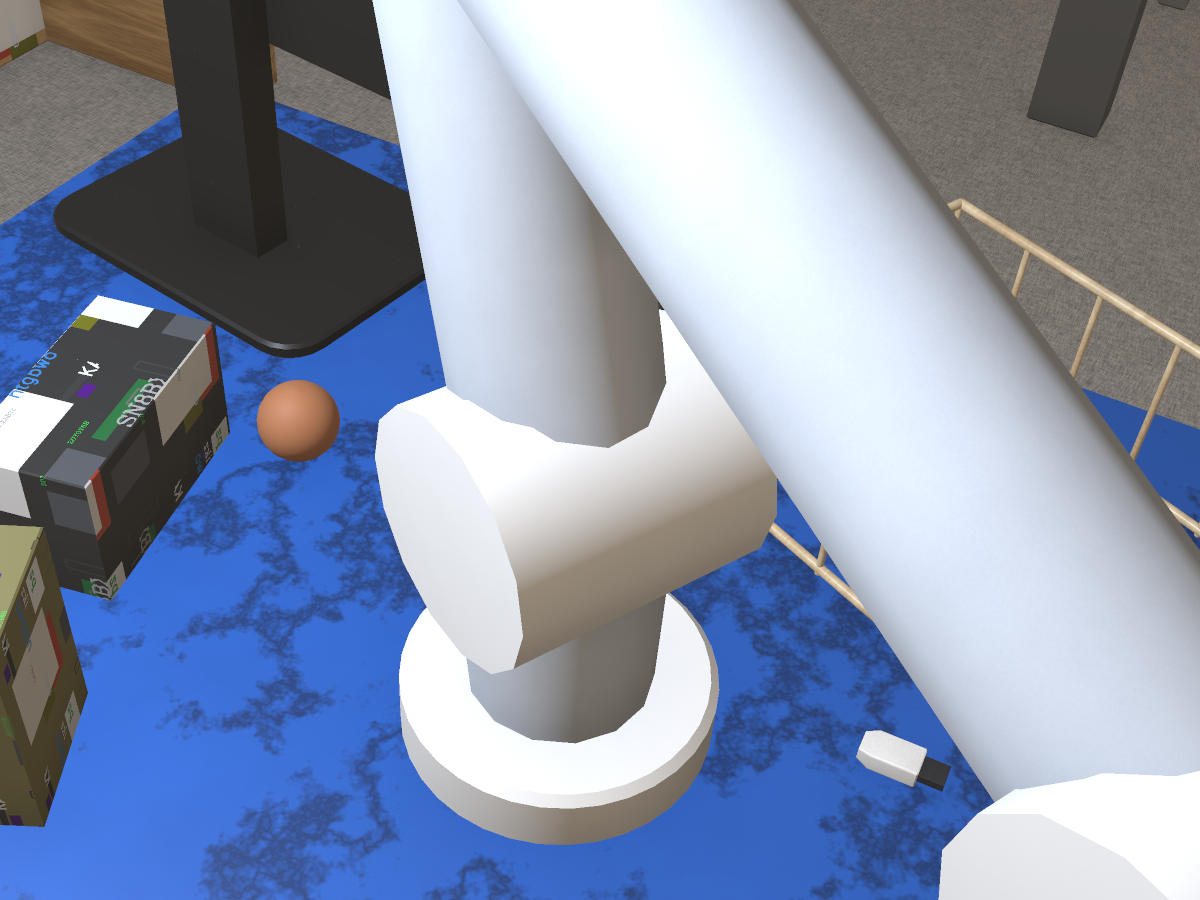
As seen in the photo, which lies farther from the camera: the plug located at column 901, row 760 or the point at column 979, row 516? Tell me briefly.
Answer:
Farther: the plug located at column 901, row 760
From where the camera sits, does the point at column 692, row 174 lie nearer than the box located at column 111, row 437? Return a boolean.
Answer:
true
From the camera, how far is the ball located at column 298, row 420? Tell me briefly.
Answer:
Approximately 764 millimetres.
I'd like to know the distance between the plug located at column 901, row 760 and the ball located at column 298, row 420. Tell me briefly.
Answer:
340 millimetres or so.
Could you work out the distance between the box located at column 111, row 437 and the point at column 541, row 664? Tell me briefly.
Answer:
239 millimetres or so.
